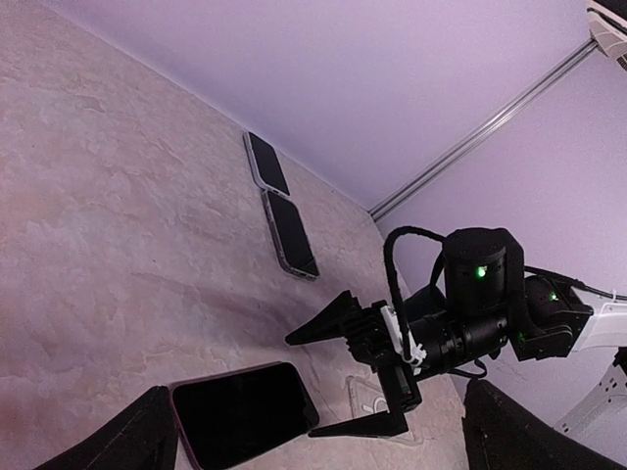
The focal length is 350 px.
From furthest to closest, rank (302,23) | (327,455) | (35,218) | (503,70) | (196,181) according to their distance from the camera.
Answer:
(503,70), (302,23), (196,181), (327,455), (35,218)

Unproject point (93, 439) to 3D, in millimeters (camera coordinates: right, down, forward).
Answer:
(-52, 48, 59)

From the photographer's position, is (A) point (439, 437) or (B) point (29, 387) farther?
(A) point (439, 437)

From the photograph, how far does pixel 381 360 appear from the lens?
22.5cm

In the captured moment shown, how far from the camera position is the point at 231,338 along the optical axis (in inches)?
11.93

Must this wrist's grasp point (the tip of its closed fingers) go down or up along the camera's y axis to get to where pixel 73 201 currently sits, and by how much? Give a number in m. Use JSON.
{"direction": "up", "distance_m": 0.080}

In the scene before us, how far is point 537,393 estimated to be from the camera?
0.620 m

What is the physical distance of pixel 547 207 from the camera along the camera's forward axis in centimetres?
74.0

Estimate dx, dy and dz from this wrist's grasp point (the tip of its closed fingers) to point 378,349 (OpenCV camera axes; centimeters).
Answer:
(4.1, 2.5, 12.6)

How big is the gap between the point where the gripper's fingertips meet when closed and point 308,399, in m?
0.253

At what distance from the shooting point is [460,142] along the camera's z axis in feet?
3.028

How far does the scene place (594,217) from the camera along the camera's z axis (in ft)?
2.135

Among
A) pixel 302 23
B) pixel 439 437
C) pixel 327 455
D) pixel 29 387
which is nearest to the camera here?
pixel 29 387

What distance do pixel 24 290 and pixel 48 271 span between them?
0.083 ft

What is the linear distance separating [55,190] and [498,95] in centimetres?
100.2

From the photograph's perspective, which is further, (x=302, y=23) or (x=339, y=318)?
(x=302, y=23)

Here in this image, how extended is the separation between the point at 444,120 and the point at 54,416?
95.6cm

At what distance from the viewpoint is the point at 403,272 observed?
0.935 m

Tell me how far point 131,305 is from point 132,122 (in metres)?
0.249

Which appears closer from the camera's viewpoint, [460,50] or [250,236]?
[250,236]

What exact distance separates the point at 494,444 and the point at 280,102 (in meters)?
0.690

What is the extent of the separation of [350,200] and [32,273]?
813 mm

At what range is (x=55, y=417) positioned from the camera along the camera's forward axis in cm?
14.2

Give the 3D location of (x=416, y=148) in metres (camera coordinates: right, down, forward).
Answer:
(0.278, -0.237, 0.894)

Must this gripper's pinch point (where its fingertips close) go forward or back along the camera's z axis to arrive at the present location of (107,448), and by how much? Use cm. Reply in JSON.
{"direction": "back", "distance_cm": 3.7}

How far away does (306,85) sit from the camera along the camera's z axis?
65.6 centimetres

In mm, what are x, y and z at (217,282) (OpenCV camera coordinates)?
(-97, 47, 337)
